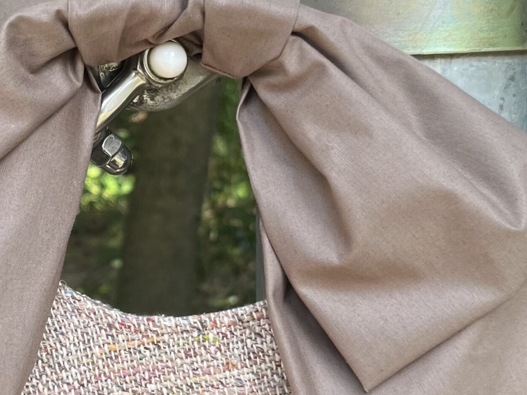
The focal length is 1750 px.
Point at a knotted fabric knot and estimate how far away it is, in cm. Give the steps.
Location: (178, 12)
Opposite edges: (67, 3), (293, 25)
Span in pixels = √((293 - 67)² + (25 - 3)²) = 227 px
Real span ≈ 7.7 cm
Distance = focal length × real span / span in pixels = 1750 × 7.7 / 227 = 59.4 cm
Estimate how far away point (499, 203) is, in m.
0.593
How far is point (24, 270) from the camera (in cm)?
60.9
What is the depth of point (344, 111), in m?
0.596
